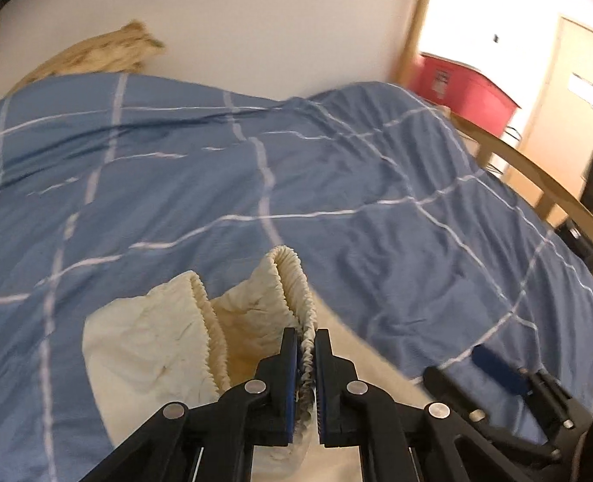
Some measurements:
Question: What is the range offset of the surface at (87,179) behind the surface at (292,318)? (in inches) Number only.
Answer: 9.5

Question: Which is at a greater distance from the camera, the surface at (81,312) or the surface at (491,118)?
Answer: surface at (491,118)

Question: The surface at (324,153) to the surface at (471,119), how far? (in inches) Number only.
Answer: 31.6

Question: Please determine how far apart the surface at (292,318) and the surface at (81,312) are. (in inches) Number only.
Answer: 10.3

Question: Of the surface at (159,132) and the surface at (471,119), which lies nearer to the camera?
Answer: surface at (159,132)

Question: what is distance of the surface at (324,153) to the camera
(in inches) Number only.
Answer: 22.0

